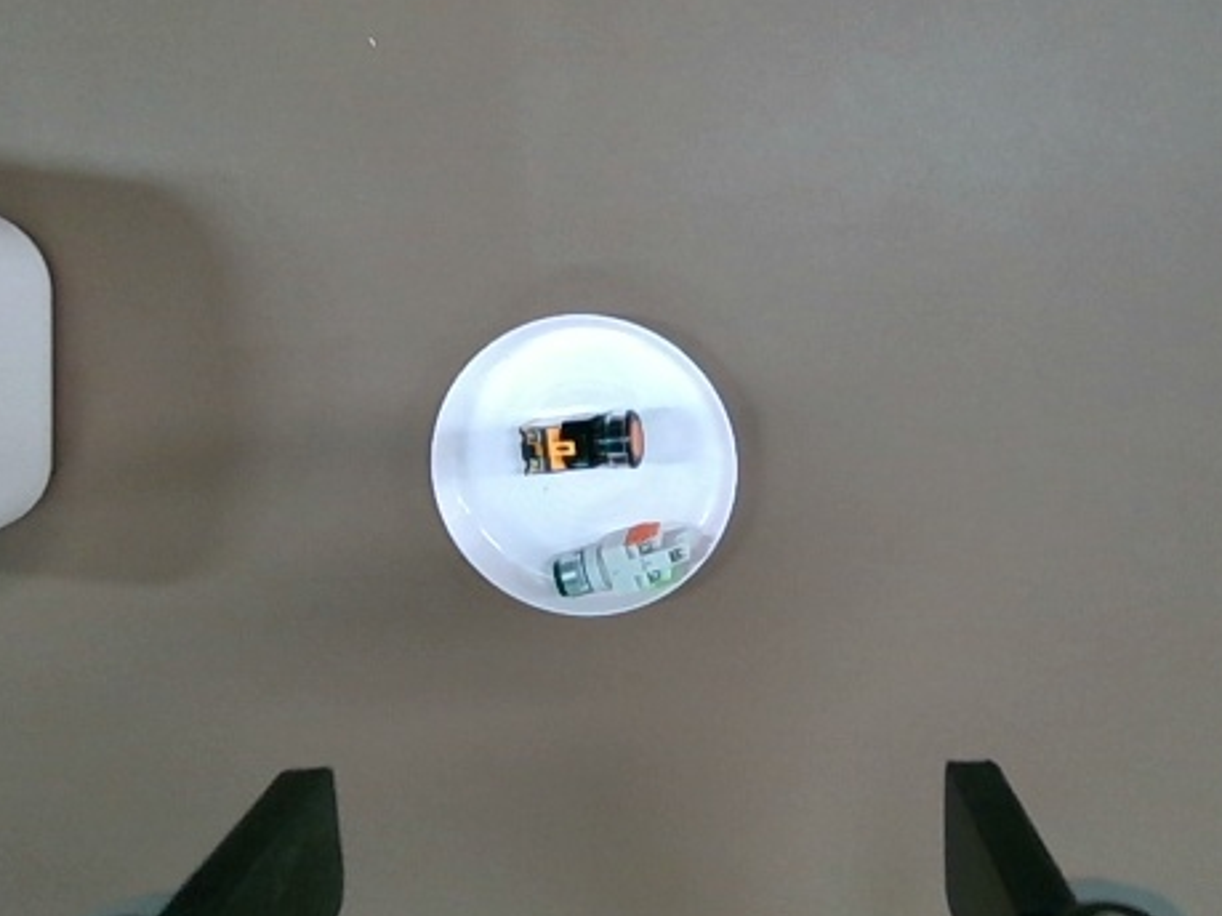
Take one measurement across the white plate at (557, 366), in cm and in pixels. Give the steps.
Physical size ≈ 18.3 cm
Edge pixels: (479, 570), (690, 359)
Size in pixels = √((690 - 479)² + (570 - 359)²) = 298 px
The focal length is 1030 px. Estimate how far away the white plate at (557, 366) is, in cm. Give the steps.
Depth = focal length × physical size / size in pixels = 1030 × 18.3 / 298 = 63.3 cm
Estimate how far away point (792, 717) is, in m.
0.652
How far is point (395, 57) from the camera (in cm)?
60.5
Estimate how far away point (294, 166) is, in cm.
61.7
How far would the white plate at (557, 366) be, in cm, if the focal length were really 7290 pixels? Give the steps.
Depth = focal length × physical size / size in pixels = 7290 × 18.3 / 298 = 447.7 cm
